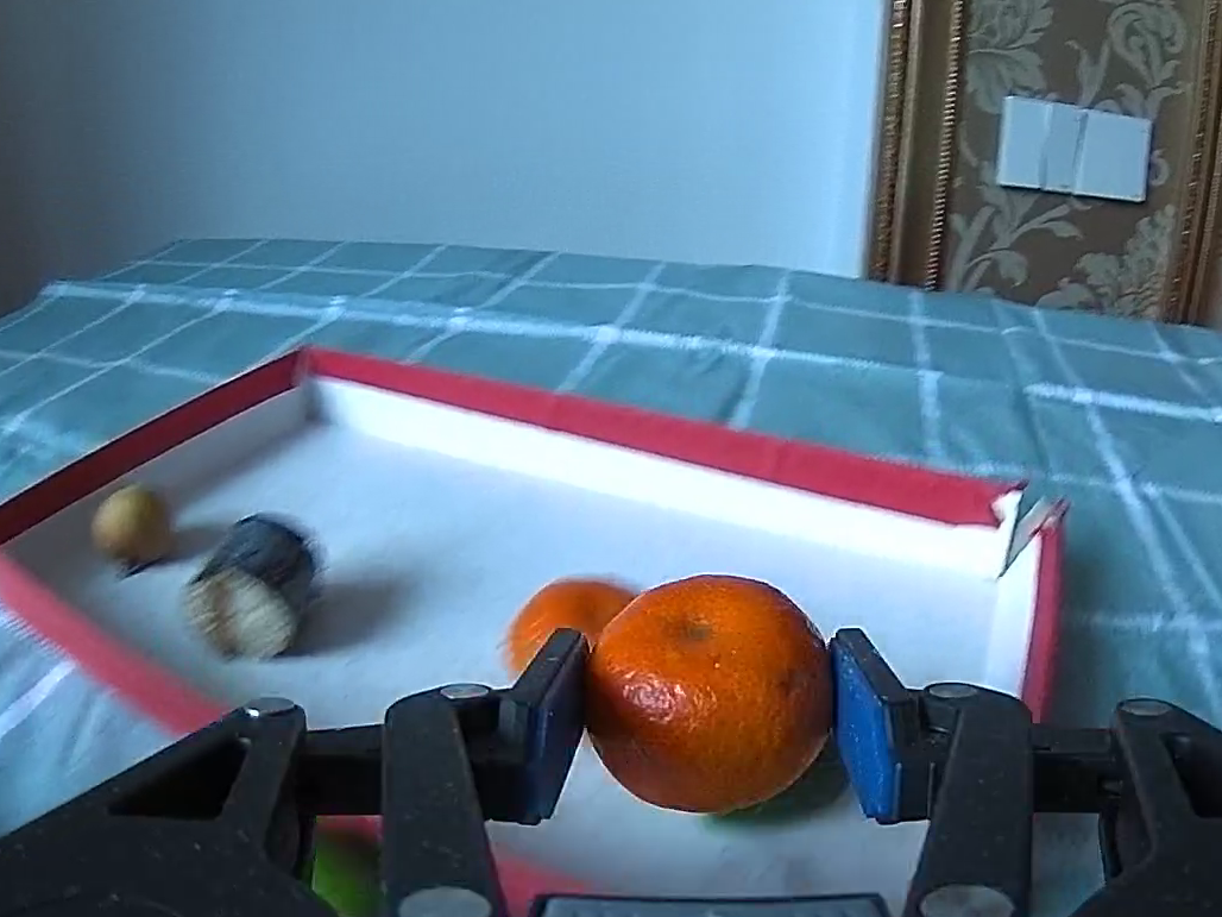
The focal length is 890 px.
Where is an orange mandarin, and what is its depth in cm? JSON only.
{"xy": [710, 691], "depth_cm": 12.4}
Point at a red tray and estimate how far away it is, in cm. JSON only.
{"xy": [527, 404], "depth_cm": 34.9}
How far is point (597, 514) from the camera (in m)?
0.327
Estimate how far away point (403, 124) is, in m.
0.824
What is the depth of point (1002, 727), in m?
0.084
